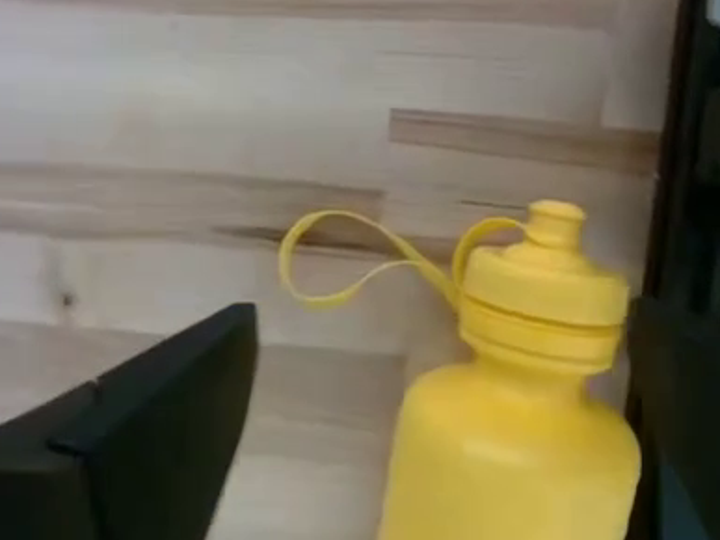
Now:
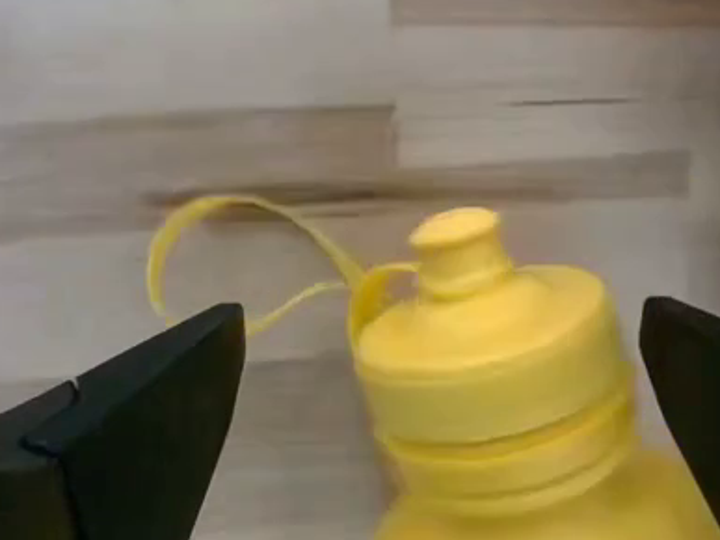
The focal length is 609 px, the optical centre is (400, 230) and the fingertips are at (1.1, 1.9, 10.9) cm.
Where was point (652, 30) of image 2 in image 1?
[564, 167]
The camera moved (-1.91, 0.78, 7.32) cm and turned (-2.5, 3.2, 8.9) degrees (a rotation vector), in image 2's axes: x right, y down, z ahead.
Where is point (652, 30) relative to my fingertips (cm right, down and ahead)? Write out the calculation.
Match in image 1: (564, 167)
Lens distortion: small
With the camera's turn undone = (564, 167) rotated by (2.5, -3.2, -8.9) degrees = (515, 119)
Disparity in x = 515 - 652 = -137 px
Pixels from centre = 515 - 400 = 115 px
Depth = (focal length · move right - pixels from centre · move ahead) / disparity = (609 · (-1.91) - 115 · 7.32) / (-137) = (-1163.19 - 841.8) / (-137) = -2004.99 / (-137) = 14.6 cm
Right of the camera = (x - centre x) · depth / focal length = (652 - 400) · 14.6 / 609 = 6.0 cm
Down from the camera = (y - centre y) · depth / focal length = (30 - 230) · 14.6 / 609 = -4.8 cm
Offset = (right, down, depth) - fingertips = (6.0, -4.8, 14.6) - (1.1, 1.9, 10.9) = (4.9, -6.7, 3.7) cm
Between the fingers? no
